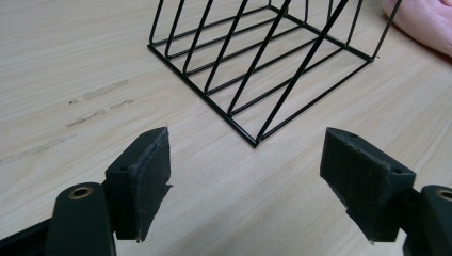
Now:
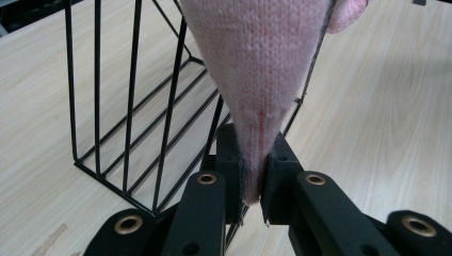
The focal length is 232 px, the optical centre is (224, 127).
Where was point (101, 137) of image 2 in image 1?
[175, 35]
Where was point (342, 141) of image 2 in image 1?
[410, 101]
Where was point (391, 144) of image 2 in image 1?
out of view
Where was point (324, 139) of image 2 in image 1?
[389, 94]
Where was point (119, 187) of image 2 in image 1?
[180, 70]
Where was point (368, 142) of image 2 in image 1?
[441, 110]
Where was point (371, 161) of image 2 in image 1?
[441, 125]
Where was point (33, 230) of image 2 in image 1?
[102, 77]
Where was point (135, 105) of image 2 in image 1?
[210, 24]
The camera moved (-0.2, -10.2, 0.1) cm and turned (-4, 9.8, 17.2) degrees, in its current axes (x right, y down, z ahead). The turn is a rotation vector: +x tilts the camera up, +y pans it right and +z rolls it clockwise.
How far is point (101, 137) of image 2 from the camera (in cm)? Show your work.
Match in image 1: (175, 35)
Lens distortion: small
With the camera's turn undone = (175, 35) rotated by (4, -9.8, -17.2) degrees = (99, 36)
Disparity in y = 36 - 137 = -101 px
Pixels from centre = 36 - 127 = -91 px
Depth = (focal length * move down - pixels from centre * move ahead) / disparity = (232 * (-10.2) - (-91) * 0.1) / (-101) = (-2366.4 - (-9.1)) / (-101) = -2357.3 / (-101) = 23.3 cm
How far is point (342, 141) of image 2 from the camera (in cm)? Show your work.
Match in image 1: (410, 101)
Lens distortion: small
With the camera's turn undone = (410, 101) rotated by (4, -9.8, -17.2) degrees = (339, 45)
Disparity in y = 45 - 141 = -96 px
Pixels from centre = 45 - 127 = -82 px
Depth = (focal length * move down - pixels from centre * move ahead) / disparity = (232 * (-10.2) - (-82) * 0.1) / (-96) = (-2366.4 - (-8.2)) / (-96) = -2358.2 / (-96) = 24.6 cm
